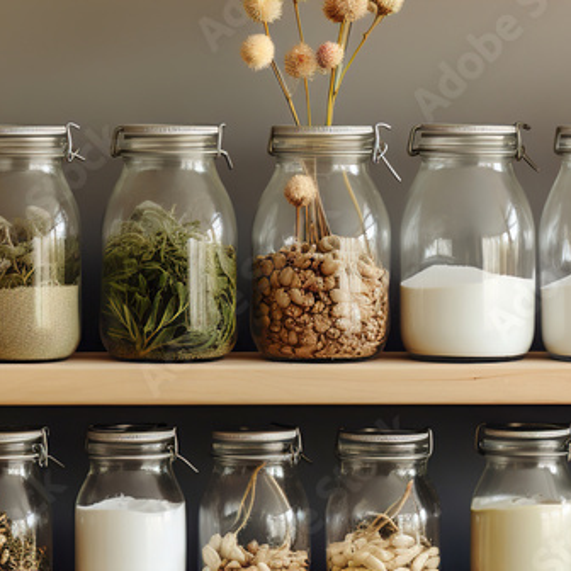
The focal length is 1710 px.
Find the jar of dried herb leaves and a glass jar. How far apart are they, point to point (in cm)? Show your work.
Jar of dried herb leaves: pixel (17, 248), depth: about 130.9 cm
Glass jar: pixel (468, 247), depth: about 133.0 cm
Gap across the image: about 35.0 cm
Depth gap = 133.0 - 130.9 = 2.1 cm
Total distance = sqrt(gap across the image^2 + depth gap^2) = sqrt(35.0^2 + 2.1^2) = 35.1 cm
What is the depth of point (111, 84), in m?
1.432
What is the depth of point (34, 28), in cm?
143.3
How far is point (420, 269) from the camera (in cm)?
134.7
